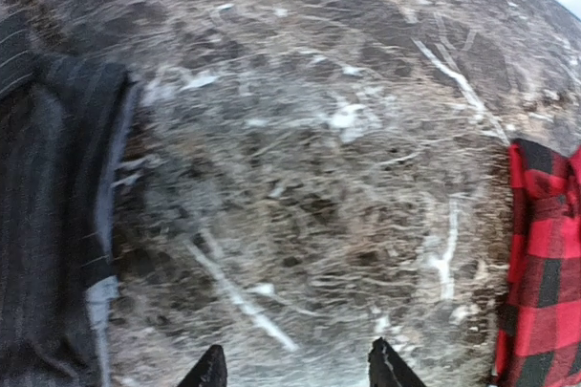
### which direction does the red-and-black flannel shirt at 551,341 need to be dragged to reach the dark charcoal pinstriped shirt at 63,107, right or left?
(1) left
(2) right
1

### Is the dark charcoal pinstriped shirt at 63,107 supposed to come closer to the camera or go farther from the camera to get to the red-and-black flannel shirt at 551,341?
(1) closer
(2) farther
2

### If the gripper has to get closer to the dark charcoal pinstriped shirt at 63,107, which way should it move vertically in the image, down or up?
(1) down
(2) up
2

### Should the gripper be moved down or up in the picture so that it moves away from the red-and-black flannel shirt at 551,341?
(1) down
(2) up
2

